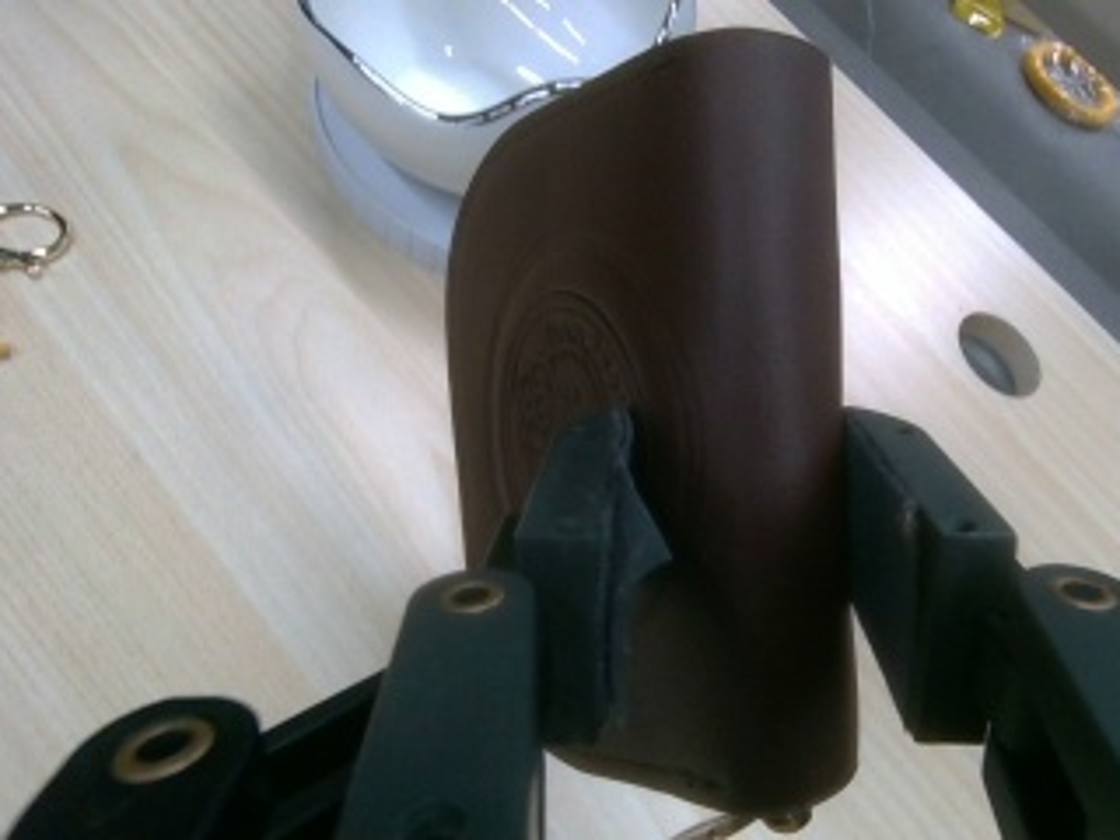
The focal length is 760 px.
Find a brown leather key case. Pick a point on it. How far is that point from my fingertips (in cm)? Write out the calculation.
Where the fingertips would meet: pixel (723, 464), depth ≈ 11.2 cm
Brown leather key case: pixel (645, 260), depth ≈ 9.2 cm
Forward = object depth - fingertip depth = 9.2 - 11.2 = -2.0 cm
Right of the fingertips ≈ -1.1 cm
Down from the fingertips ≈ -2.6 cm
Distance = sqrt(forward^2 + right^2 + down^2) = sqrt((-2.0)^2 + (-1.1)^2 + (-2.6)^2) = 3.5 cm
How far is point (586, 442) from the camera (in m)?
0.090
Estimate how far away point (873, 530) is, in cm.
8.6
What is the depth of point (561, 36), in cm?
35.6
